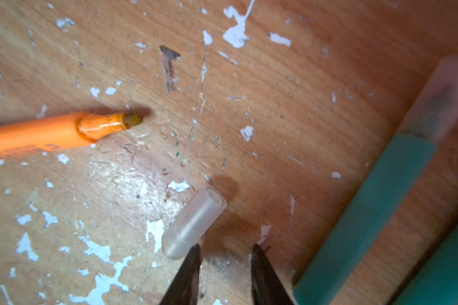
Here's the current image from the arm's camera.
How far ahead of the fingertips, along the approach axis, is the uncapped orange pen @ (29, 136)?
17 millimeters
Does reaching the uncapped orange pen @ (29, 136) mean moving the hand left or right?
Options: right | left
left
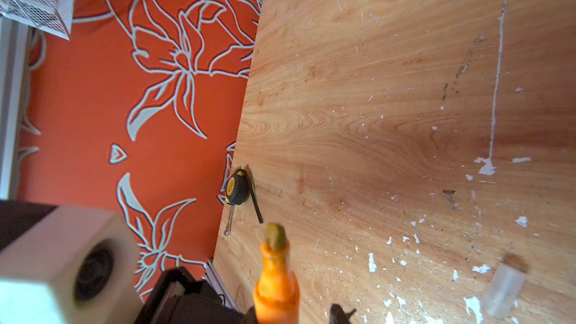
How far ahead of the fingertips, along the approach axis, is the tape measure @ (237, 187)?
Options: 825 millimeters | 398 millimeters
398 millimeters
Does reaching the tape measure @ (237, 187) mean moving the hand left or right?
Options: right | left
left
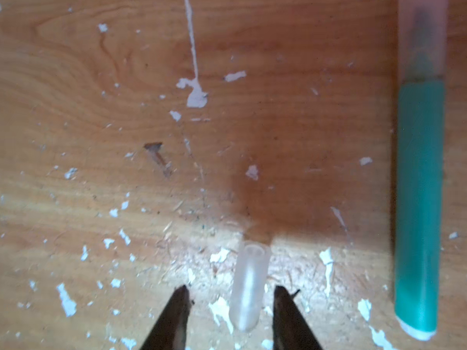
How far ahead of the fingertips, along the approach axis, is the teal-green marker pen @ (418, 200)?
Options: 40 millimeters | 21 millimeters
21 millimeters
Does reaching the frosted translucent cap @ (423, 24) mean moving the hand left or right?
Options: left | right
right
